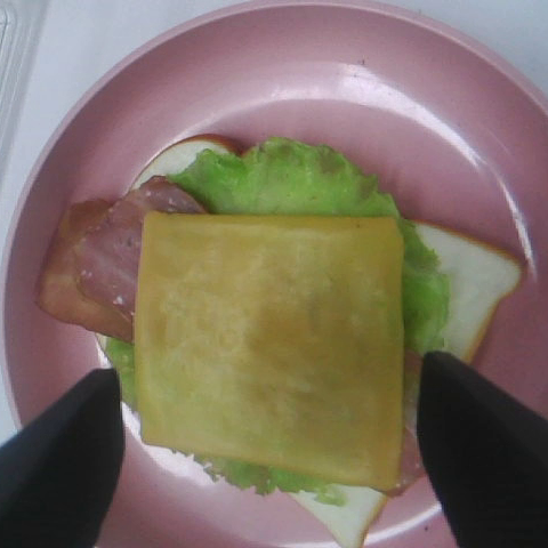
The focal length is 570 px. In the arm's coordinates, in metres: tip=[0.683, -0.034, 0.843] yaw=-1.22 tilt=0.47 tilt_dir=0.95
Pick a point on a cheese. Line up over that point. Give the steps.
Cheese: at (271, 328)
Where the gripper would land: (298, 365)
Error right in the picture ≈ -0.008 m
Error up in the picture ≈ 0.010 m
Picture right, in the arm's axes = (cos(yaw), sin(yaw)) = (cos(-1.22), sin(-1.22)) = (0.344, -0.939)
Picture up, in the arm's axes = (-sin(yaw), cos(yaw)) = (0.939, 0.344)
Move = error right × picture right + error up × picture up = -0.008 × (0.344, -0.939) + 0.010 × (0.939, 0.344) = (0.007, 0.011) m
Target = tip + move = (0.683, -0.034) + (0.007, 0.011) = (0.690, -0.023) m
Distance to move = √(0.007² + 0.011²) = 0.013 m
Lined up to begin with (within 0.02 m)? 0.013 < 0.02, so yes
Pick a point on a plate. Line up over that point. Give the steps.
Plate: at (371, 80)
Where the gripper would land: (298, 365)
Error right in the picture ≈ 0.018 m
Error up in the picture ≈ 0.092 m
Picture right, in the arm's axes = (cos(yaw), sin(yaw)) = (cos(-1.22), sin(-1.22)) = (0.344, -0.939)
Picture up, in the arm's axes = (-sin(yaw), cos(yaw)) = (0.939, 0.344)
Move = error right × picture right + error up × picture up = 0.018 × (0.344, -0.939) + 0.092 × (0.939, 0.344) = (0.093, 0.015) m
Target = tip + move = (0.683, -0.034) + (0.093, 0.015) = (0.776, -0.019) m
Distance to move = √(0.093² + 0.015²) = 0.094 m
Lined up to begin with (within 0.02 m)? 0.094 ≥ 0.02, so no
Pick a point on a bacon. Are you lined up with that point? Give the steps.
Bacon: at (88, 284)
Where the gripper would land: (298, 365)
Error right in the picture ≈ -0.077 m
Error up in the picture ≈ 0.022 m
Picture right, in the arm's axes = (cos(yaw), sin(yaw)) = (cos(-1.22), sin(-1.22)) = (0.344, -0.939)
Picture up, in the arm's axes = (-sin(yaw), cos(yaw)) = (0.939, 0.344)
Move = error right × picture right + error up × picture up = -0.077 × (0.344, -0.939) + 0.022 × (0.939, 0.344) = (-0.006, 0.080) m
Target = tip + move = (0.683, -0.034) + (-0.006, 0.080) = (0.677, 0.046) m
Distance to move = √((-0.006)² + 0.080²) = 0.080 m
Lined up (within 0.02 m)? 0.080 ≥ 0.02, so no
